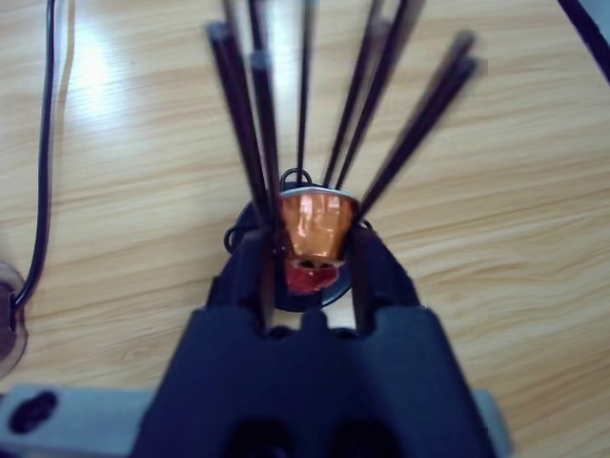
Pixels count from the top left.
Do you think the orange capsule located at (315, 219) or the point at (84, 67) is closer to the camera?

the orange capsule located at (315, 219)

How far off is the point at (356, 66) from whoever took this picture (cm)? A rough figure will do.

approx. 29 centimetres

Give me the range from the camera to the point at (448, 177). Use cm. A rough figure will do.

approx. 27 centimetres

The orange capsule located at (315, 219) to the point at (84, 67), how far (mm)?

approx. 321 millimetres

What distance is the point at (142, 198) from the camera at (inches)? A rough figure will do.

approx. 9 inches

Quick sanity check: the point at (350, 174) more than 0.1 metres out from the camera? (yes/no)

yes

